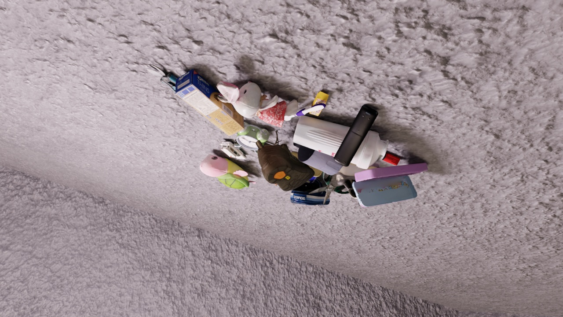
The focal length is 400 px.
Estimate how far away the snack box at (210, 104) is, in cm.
101.1
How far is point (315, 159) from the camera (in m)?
1.071
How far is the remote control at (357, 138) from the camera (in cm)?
91.8
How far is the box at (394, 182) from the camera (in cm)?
103.3
